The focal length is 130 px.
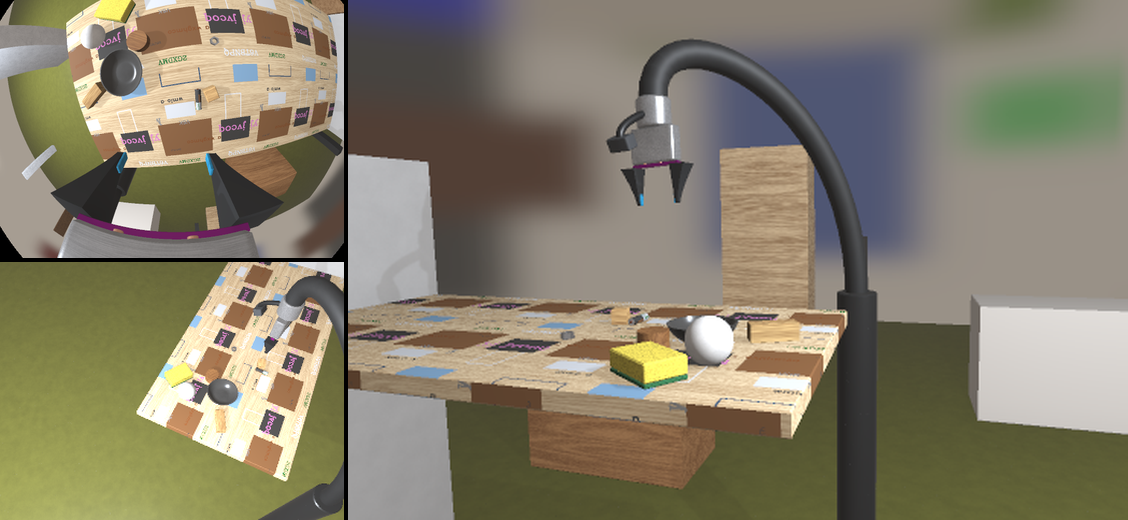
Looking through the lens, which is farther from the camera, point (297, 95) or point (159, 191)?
point (159, 191)

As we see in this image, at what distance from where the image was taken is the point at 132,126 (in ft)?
1.159

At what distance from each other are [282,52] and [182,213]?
2767mm

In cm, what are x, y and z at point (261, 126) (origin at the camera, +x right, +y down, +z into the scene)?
(27.2, -0.5, 31.9)

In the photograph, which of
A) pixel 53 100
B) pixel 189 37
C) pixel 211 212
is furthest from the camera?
pixel 211 212

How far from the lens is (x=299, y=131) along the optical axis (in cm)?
31.2

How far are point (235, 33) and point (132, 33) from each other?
9.52 inches

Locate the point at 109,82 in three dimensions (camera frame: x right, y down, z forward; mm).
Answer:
(-161, -116, 284)

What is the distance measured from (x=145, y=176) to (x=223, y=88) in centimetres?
169.6

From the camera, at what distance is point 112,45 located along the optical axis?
25.4 cm

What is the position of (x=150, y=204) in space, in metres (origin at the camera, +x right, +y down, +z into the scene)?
(-0.414, 1.413, 2.057)

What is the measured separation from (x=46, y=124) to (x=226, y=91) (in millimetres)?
2706

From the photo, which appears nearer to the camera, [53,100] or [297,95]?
[297,95]

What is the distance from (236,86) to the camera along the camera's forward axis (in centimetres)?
27.9

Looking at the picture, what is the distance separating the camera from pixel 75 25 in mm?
216

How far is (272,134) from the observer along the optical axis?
32.8 cm

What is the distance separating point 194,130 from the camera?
34.3 centimetres

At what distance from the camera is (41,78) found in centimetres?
114.3

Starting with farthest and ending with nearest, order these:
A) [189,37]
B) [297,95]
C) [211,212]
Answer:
[211,212] → [297,95] → [189,37]

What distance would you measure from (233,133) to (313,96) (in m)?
0.379

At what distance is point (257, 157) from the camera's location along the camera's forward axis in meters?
1.239

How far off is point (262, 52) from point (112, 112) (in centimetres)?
44.3

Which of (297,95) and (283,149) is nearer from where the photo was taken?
(297,95)
